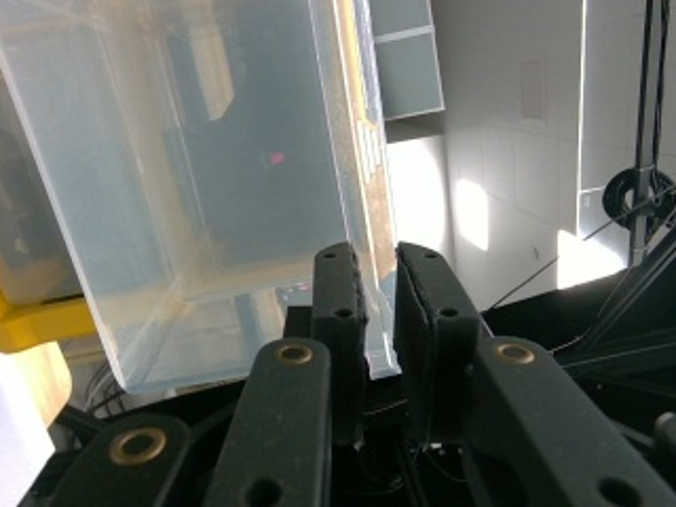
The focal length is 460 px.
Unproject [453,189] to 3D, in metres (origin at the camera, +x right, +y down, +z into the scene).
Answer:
(1.006, -0.564, 4.030)

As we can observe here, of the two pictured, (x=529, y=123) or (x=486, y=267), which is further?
(x=486, y=267)

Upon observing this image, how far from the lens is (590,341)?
134.1 cm

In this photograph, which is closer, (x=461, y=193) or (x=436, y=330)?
(x=436, y=330)

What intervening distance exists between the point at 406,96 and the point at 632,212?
40.77 inches

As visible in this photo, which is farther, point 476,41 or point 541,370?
point 476,41

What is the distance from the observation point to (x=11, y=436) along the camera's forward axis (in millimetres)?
371

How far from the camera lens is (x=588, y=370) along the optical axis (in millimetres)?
1314

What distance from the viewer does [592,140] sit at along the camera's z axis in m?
2.23

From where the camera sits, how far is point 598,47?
209.5 cm

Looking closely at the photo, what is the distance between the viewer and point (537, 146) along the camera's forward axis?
110.41 inches

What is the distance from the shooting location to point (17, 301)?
21.9 cm

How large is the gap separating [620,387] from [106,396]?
1.60 meters

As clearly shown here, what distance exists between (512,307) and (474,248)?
2.61 m

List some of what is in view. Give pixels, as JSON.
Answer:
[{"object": "clear drawer", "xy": [205, 191]}]

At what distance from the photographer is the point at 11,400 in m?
0.38

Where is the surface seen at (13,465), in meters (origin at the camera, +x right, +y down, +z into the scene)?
(-0.262, 0.172, 0.366)

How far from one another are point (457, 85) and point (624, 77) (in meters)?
1.74
